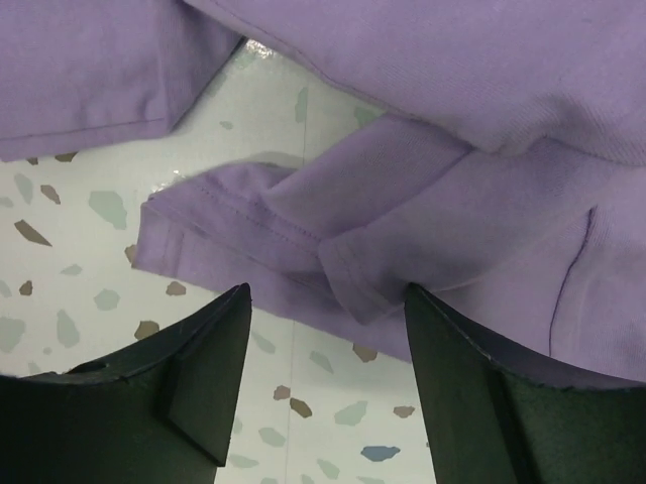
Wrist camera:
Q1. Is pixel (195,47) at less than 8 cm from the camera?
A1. no

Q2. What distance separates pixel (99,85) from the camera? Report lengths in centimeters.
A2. 15.5 cm, roughly.

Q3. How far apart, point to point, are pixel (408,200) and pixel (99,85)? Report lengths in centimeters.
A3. About 12.9 cm apart.

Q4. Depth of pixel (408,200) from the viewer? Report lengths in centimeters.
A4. Roughly 12.6 cm.

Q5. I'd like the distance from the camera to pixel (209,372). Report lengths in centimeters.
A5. Maybe 9.9 cm.

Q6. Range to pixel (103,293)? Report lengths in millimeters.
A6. The camera is 189 mm from pixel (103,293).

